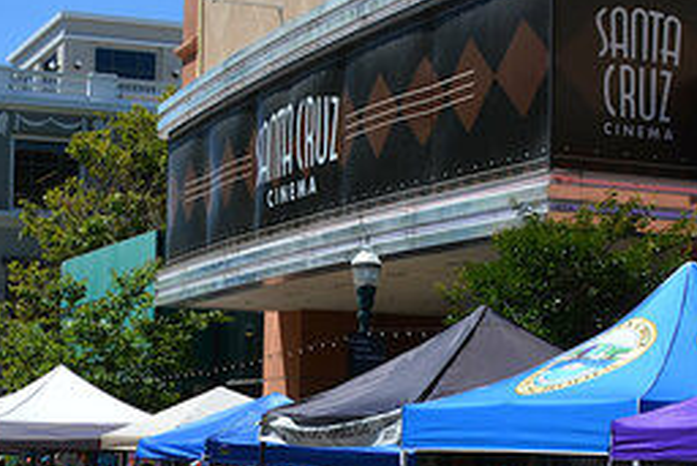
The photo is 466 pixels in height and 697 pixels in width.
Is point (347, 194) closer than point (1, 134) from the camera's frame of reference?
Yes

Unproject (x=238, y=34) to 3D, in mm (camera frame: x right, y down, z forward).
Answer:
(-2710, -4842, 36595)

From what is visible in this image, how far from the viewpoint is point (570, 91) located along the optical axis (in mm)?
20447

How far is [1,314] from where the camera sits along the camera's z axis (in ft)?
138

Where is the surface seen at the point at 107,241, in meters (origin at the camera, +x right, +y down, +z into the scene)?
(-7.49, 0.23, 45.81)

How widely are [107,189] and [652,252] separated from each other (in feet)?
107

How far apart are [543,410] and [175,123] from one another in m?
22.2

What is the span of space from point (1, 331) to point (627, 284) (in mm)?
29261

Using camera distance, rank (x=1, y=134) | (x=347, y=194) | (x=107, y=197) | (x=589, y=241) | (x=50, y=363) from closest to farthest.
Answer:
(x=589, y=241) < (x=347, y=194) < (x=50, y=363) < (x=107, y=197) < (x=1, y=134)

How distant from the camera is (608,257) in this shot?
17444mm

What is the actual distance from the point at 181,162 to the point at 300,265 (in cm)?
714

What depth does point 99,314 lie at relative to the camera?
1428 inches

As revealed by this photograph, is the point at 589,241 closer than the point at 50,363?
Yes

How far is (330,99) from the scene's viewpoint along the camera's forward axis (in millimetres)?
25390

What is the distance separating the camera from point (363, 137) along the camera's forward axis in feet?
79.7

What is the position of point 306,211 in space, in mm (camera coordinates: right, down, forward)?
(-742, -377, 25986)

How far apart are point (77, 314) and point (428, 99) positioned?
1643cm

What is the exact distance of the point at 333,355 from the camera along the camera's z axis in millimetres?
30684

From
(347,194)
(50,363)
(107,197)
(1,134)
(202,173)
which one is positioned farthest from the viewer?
(1,134)

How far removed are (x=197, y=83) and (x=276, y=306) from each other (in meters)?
4.88

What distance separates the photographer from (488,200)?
20931 millimetres

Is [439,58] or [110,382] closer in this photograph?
[439,58]

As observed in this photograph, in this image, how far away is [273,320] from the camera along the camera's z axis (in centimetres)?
3210
